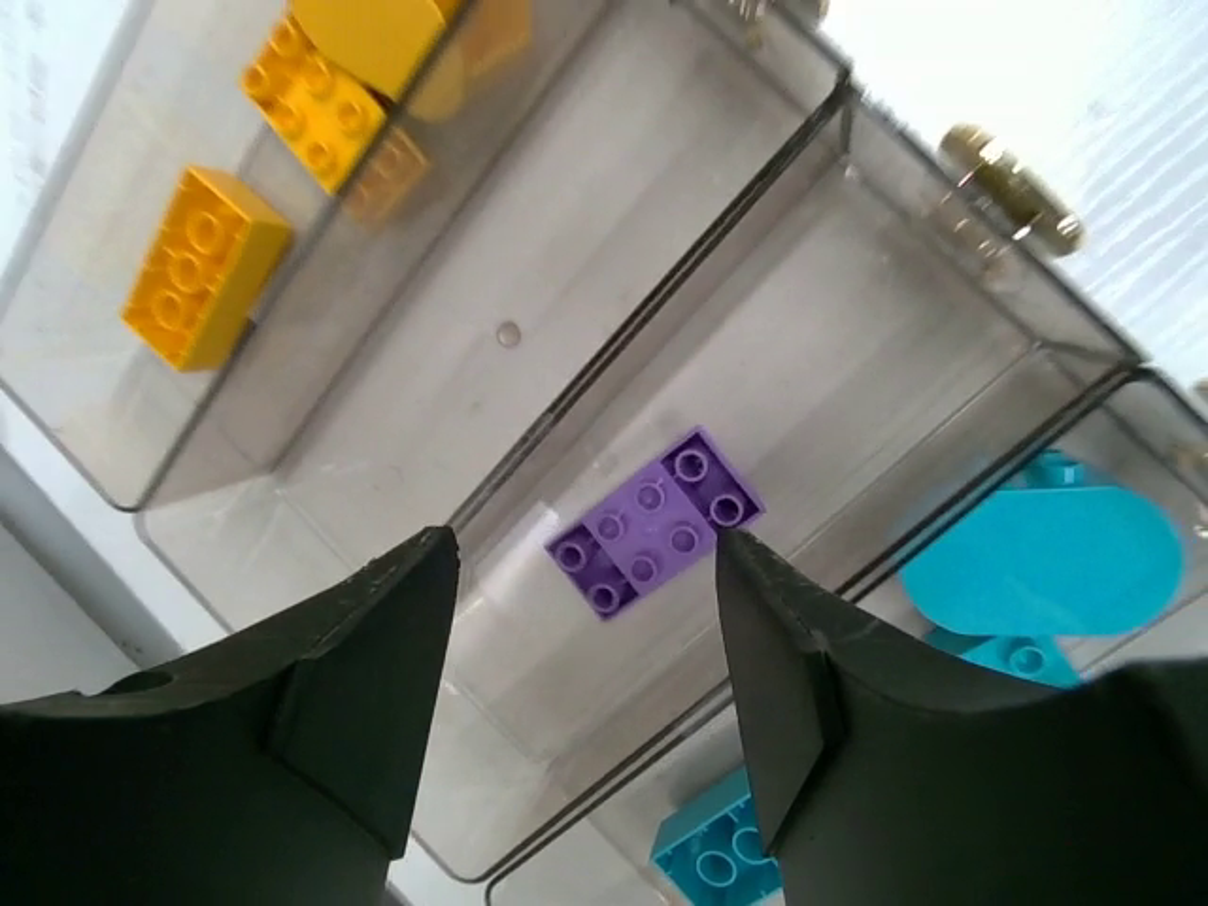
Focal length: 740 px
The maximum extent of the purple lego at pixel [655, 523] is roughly 0.06 meters.
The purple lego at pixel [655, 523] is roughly 0.03 meters across.
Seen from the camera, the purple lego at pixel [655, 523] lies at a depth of 0.22 meters.
